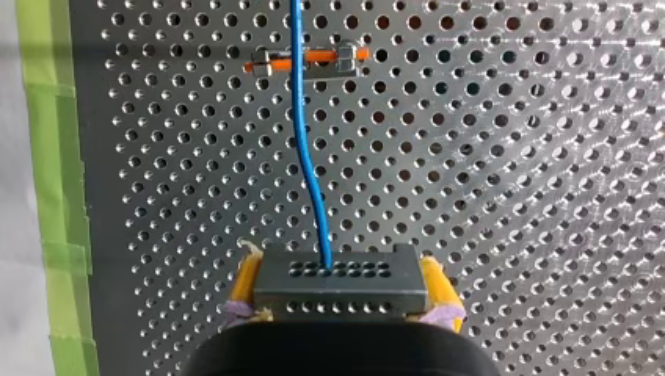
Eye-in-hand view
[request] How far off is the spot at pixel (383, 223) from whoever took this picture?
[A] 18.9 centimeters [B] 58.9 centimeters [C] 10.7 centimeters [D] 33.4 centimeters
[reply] [D] 33.4 centimeters
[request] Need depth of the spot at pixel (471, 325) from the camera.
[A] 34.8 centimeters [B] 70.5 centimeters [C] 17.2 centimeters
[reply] [A] 34.8 centimeters
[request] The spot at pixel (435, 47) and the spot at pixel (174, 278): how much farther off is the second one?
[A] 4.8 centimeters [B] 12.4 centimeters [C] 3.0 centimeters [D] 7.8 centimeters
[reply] [D] 7.8 centimeters
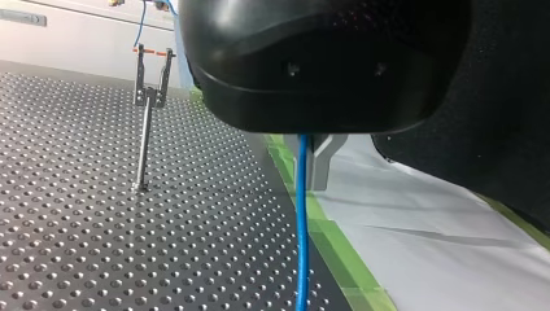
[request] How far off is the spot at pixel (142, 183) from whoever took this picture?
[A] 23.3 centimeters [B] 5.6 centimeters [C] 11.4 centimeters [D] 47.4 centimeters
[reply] [D] 47.4 centimeters
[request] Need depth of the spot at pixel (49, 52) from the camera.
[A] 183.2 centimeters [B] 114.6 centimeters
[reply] [B] 114.6 centimeters
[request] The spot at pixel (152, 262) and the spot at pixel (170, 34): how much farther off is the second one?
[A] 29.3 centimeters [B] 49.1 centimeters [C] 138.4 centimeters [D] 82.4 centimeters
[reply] [D] 82.4 centimeters
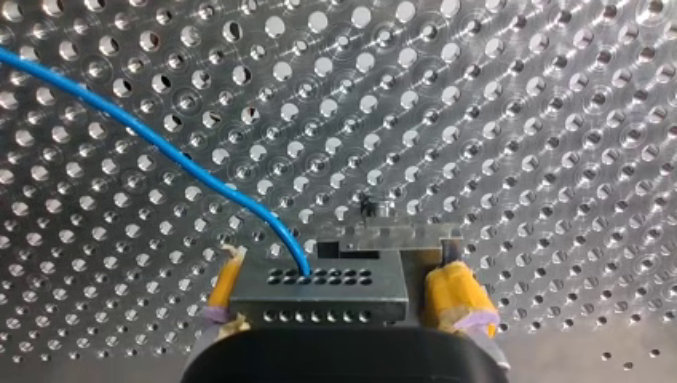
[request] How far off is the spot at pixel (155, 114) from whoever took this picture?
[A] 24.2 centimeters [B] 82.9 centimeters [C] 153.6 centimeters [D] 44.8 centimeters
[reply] [A] 24.2 centimeters
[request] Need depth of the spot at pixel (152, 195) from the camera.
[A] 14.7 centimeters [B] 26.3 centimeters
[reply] [B] 26.3 centimeters
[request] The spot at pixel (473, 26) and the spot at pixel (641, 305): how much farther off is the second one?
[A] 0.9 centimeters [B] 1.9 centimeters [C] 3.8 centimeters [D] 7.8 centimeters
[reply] [D] 7.8 centimeters
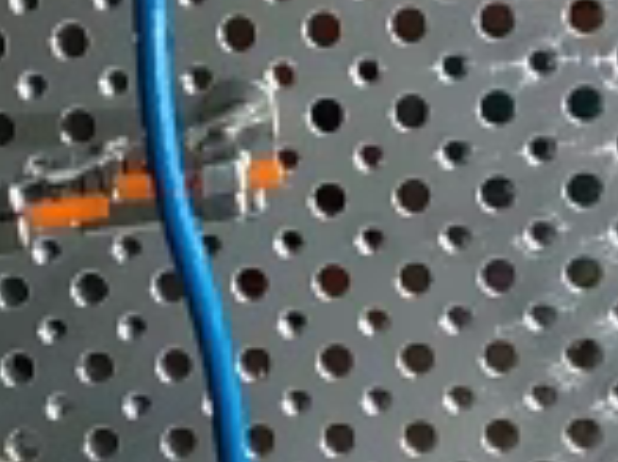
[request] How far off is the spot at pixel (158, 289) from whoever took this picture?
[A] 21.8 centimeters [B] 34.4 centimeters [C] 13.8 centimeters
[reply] [B] 34.4 centimeters
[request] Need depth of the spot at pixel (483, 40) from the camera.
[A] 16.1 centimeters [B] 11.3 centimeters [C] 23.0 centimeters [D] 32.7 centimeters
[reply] [D] 32.7 centimeters
